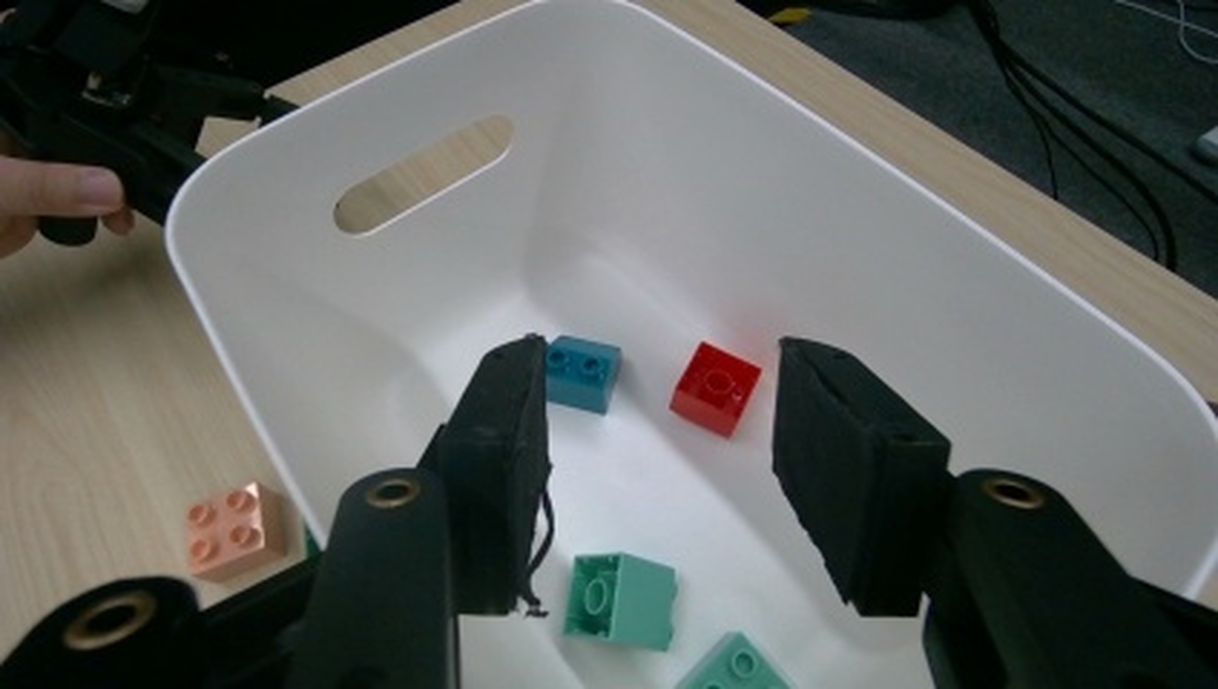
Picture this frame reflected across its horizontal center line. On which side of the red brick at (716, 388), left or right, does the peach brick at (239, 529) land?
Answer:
left
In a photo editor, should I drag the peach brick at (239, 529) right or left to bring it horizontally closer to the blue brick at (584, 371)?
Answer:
right
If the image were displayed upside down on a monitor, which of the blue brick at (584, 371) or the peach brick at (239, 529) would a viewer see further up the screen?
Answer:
the peach brick
